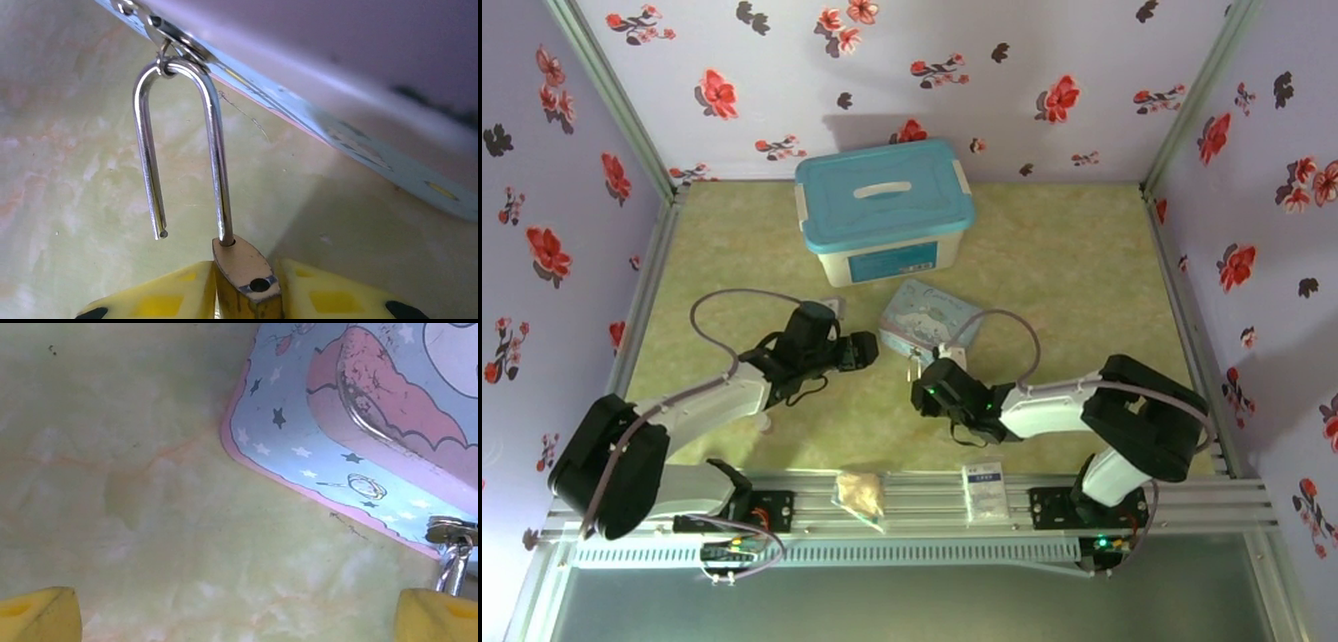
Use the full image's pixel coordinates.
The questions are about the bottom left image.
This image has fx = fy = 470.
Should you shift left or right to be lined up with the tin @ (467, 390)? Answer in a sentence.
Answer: To bring the tool in line with the tin @ (467, 390), nudge it right.
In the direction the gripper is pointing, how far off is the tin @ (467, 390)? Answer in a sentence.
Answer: To be level with the tin @ (467, 390), the gripper must still advance 5.7 centimetres.
